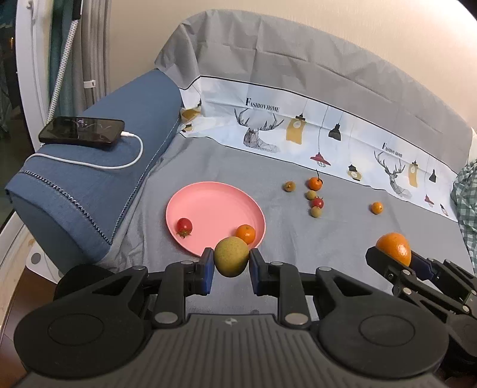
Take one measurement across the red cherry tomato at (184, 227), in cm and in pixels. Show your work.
Real span: about 3.7 cm
Endpoints: (184, 218), (184, 238)
Span in the image = 238 - 218 = 20 px
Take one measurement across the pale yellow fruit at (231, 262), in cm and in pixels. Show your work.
Real span: about 2.6 cm
Endpoints: (231, 236), (231, 277)
Span in the image = 277 - 236 = 41 px
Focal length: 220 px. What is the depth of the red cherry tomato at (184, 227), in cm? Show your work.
Depth = focal length * real span / span in the image = 220 * 3.7 / 20 = 40.7 cm
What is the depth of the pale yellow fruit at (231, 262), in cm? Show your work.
Depth = focal length * real span / span in the image = 220 * 2.6 / 41 = 14.0 cm
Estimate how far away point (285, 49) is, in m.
0.612
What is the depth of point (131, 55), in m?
0.800
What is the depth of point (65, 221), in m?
0.226
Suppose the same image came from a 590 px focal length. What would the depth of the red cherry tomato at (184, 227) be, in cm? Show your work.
Depth = focal length * real span / span in the image = 590 * 3.7 / 20 = 109.2 cm
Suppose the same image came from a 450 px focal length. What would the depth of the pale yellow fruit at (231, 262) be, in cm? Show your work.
Depth = focal length * real span / span in the image = 450 * 2.6 / 41 = 28.5 cm
